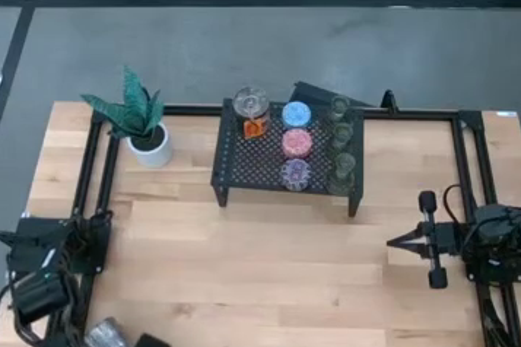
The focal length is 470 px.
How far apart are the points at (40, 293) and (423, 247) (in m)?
0.657
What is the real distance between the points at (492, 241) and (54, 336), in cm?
72.5
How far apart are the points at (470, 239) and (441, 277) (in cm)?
9.0
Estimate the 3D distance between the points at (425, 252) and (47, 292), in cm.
64.6
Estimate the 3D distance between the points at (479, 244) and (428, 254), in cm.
9.4
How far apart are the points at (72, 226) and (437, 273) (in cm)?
70.7
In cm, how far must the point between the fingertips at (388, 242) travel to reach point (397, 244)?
1.9
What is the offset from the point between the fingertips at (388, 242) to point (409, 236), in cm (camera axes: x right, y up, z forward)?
3.6, 1.3, -1.8
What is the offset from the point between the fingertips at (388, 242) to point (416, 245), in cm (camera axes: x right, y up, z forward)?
4.7, -0.2, -2.7
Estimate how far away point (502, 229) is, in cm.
78.8
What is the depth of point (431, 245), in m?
0.896
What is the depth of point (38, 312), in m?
0.672
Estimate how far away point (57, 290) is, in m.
0.672
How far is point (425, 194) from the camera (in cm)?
89.9
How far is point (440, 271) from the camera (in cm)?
86.2
